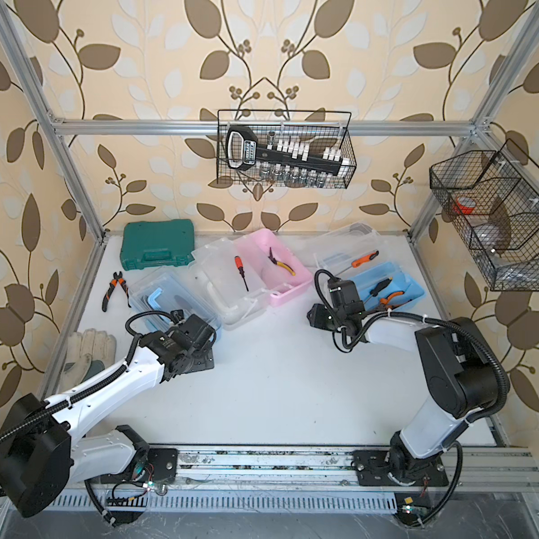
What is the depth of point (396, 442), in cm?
67.9
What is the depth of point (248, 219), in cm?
121.7
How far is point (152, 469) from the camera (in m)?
0.741
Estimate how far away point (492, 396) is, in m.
0.483
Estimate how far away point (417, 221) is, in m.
1.197
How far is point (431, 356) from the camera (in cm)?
50.0
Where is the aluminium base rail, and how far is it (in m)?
(254, 480), 0.745 m
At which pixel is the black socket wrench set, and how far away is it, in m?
(281, 164), 0.882 m
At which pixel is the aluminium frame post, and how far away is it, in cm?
(28, 73), 82.4 cm
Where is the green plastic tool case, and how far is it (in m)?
(147, 244), 1.158 m
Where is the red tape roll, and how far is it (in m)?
(465, 205), 0.819 m
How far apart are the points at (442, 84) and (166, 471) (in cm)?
116.4
